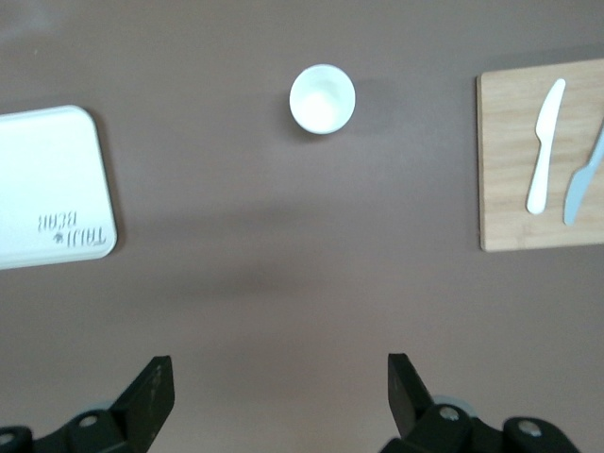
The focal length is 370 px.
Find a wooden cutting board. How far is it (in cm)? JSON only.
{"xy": [510, 160], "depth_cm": 48.5}
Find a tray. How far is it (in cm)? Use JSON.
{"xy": [53, 184], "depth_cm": 53.9}
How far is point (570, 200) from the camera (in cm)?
48.6
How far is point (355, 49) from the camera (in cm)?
49.2
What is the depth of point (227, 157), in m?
0.522
